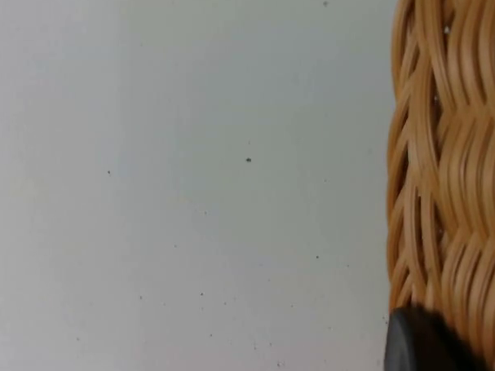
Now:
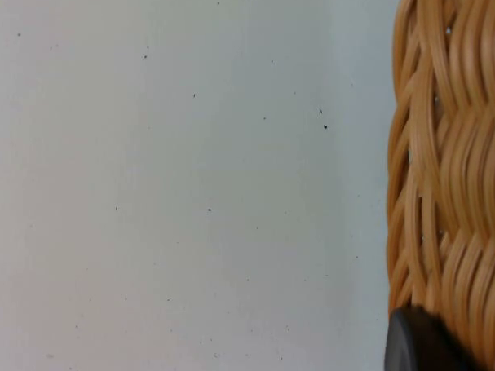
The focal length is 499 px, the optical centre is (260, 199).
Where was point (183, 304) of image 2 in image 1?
[221, 297]
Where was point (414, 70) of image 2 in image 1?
moved
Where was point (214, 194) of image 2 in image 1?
[252, 133]
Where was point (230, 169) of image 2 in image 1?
[274, 91]
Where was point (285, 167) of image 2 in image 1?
[364, 78]
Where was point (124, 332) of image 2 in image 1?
[140, 342]
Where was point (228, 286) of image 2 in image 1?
[288, 267]
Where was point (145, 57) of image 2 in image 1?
out of view
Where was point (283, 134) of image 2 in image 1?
[356, 24]
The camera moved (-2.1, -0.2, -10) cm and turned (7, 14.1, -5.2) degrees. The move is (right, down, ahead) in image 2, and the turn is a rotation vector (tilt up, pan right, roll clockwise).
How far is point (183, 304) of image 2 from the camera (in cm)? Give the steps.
In image 1: (221, 297)
Lens distortion: small
Without the rotation = (221, 297) rotated by (-7, -14.1, 5.2) degrees = (76, 360)
Parallax in x = 76 - 183 = -107 px
Pixels from centre = 76 - 260 = -184 px
Depth = (focal length * move right - pixels from centre * move ahead) / parallax = (499 * (-2.1) - (-184) * (-10)) / (-107) = (-1047.9 - 1840) / (-107) = -2887.9 / (-107) = 27.0 cm
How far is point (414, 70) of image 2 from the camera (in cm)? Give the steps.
In image 1: it moved, so can't triangulate
Depth by eye ~ 12.1 cm
